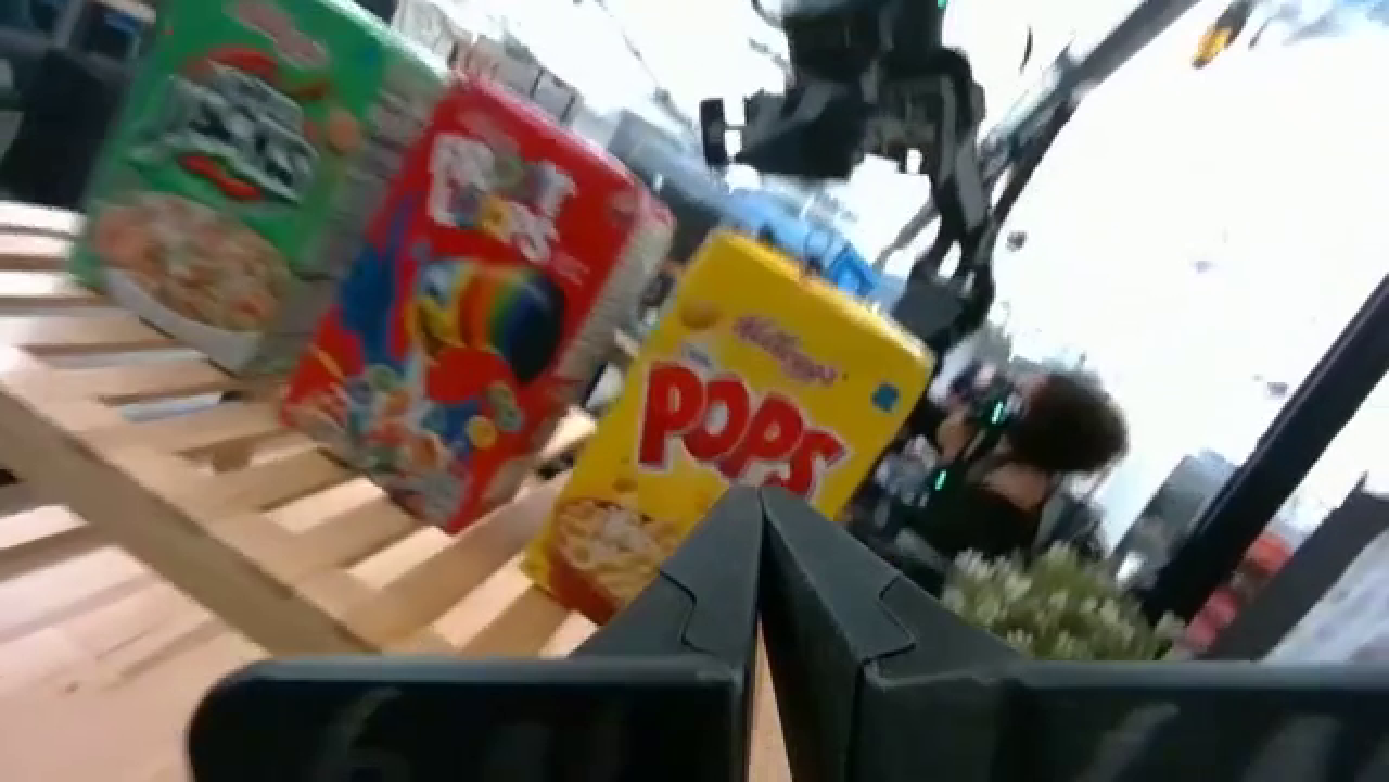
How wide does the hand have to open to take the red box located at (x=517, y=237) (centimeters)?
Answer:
About 7.4 cm across.
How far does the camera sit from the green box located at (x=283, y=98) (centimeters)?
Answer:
The camera is 20.8 cm from the green box located at (x=283, y=98).
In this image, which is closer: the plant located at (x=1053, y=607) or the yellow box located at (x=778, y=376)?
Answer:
The yellow box, by the look of it.
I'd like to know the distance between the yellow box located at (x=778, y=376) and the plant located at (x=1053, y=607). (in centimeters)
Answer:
I get 43.1 cm.
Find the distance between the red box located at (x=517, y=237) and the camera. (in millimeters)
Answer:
Maybe 196 mm.
